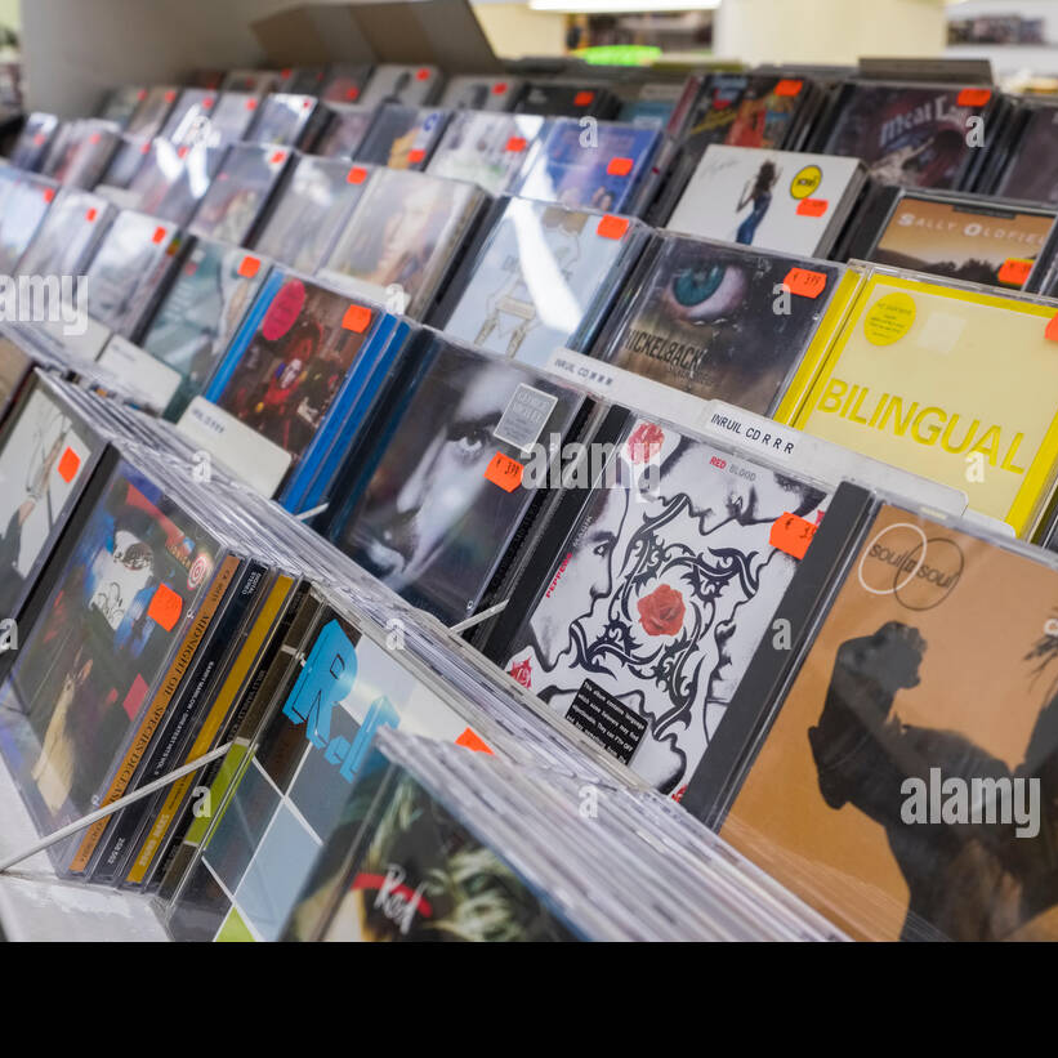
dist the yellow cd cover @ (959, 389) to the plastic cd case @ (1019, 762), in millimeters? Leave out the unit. 205
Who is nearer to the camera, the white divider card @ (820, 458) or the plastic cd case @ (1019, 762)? plastic cd case
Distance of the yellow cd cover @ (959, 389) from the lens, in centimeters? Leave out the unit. 56.9
